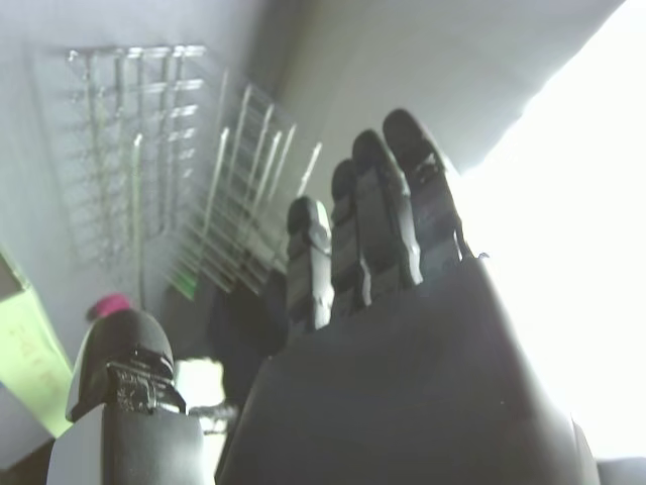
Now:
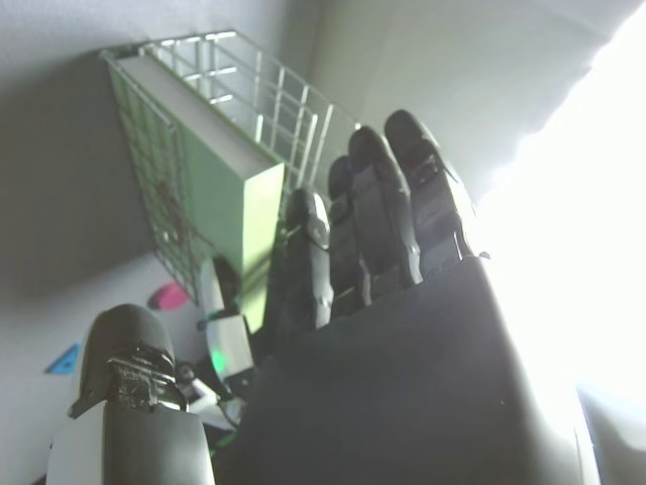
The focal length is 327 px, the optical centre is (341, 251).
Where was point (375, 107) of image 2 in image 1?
[337, 130]
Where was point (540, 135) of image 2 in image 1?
[481, 168]
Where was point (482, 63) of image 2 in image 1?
[434, 99]
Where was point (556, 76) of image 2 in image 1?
[496, 117]
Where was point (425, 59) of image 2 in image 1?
[383, 91]
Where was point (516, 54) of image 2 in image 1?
[462, 94]
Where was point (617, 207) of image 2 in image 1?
[545, 235]
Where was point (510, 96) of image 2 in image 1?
[456, 131]
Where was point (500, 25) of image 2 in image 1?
[449, 68]
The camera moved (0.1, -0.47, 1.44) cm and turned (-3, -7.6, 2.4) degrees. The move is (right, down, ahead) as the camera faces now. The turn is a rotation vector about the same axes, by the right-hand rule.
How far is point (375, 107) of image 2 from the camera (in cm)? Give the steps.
Same point in image 1: (337, 130)
Lens distortion: small
Without the rotation = (337, 130) rotated by (3, 7.6, -2.4) degrees = (375, 109)
Shift in y = 109 - 107 = 2 px, too small to triangulate
Depth ~ 42.7 cm
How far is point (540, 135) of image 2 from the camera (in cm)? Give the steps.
Same point in image 1: (481, 168)
Lens distortion: small
Without the rotation = (481, 168) rotated by (3, 7.6, -2.4) degrees = (534, 136)
Shift in x = 534 - 540 = -6 px, too small to triangulate
Depth ~ 35.9 cm
